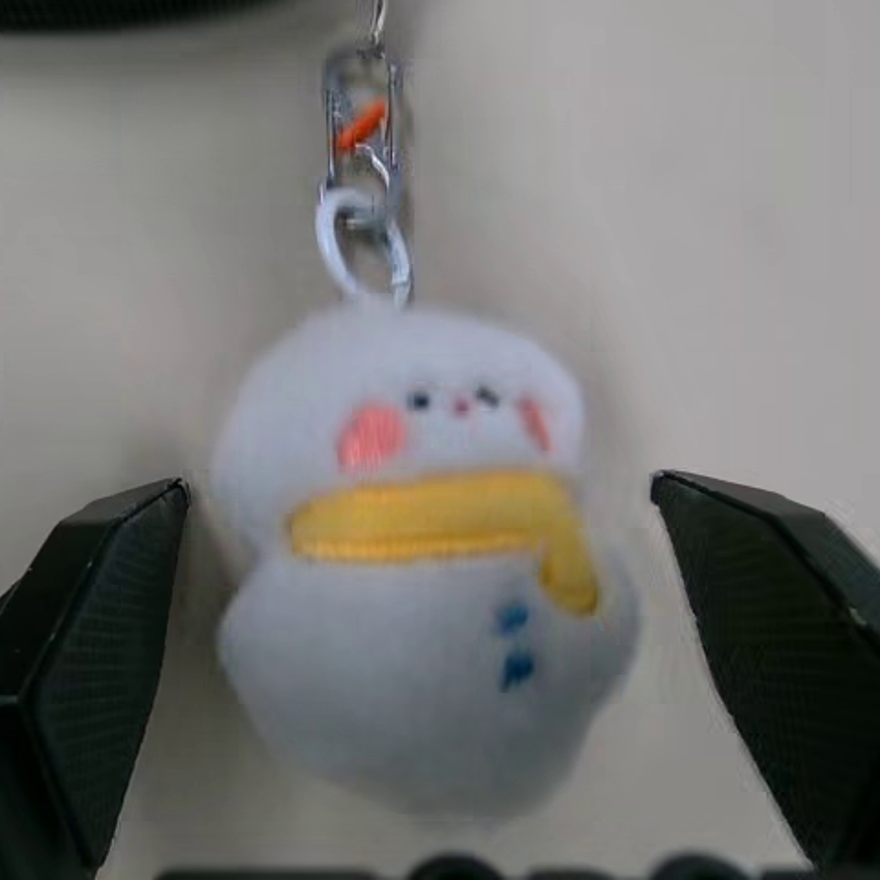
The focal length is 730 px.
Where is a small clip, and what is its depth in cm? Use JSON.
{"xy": [367, 121], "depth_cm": 11.7}
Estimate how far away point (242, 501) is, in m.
0.10
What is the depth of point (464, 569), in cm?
8.6
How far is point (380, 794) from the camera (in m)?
0.08
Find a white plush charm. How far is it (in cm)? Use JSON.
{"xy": [411, 605], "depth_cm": 8.0}
